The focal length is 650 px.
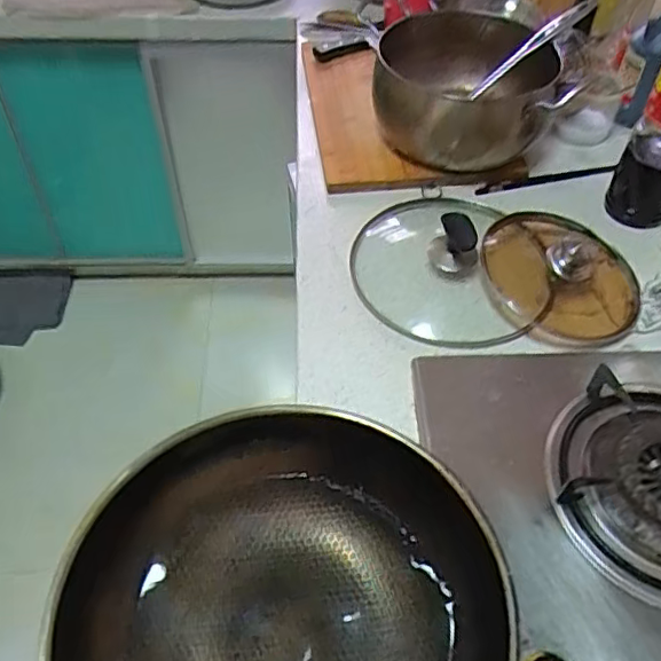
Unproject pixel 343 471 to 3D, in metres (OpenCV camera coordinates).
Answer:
(0.011, 0.122, 0.565)

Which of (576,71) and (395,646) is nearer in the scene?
(395,646)

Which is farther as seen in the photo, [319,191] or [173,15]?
[173,15]

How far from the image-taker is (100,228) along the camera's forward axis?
174.2 centimetres

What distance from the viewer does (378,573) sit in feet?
1.762

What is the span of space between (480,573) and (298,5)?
1321 millimetres

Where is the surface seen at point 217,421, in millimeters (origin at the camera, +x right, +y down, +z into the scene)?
(-94, 75, 544)

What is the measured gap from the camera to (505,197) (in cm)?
88.5

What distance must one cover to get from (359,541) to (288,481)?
0.259 ft

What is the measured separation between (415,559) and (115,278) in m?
1.445

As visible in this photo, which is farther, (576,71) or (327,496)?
(576,71)

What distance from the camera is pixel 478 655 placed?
0.480 meters

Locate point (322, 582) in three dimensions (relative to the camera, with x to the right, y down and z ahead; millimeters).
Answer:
(-6, 205, 534)

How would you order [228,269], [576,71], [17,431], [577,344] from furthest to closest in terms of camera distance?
1. [228,269]
2. [17,431]
3. [576,71]
4. [577,344]

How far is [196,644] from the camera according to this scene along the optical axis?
497mm

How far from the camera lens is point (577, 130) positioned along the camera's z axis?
960mm

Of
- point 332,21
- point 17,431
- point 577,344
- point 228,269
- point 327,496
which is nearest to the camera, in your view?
point 327,496

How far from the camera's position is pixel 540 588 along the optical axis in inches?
20.92

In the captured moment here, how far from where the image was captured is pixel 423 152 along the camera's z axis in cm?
88.1

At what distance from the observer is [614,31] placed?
99.1 centimetres

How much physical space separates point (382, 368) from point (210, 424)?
0.727ft

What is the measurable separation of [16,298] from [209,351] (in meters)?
0.537

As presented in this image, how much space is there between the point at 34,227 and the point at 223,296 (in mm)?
519
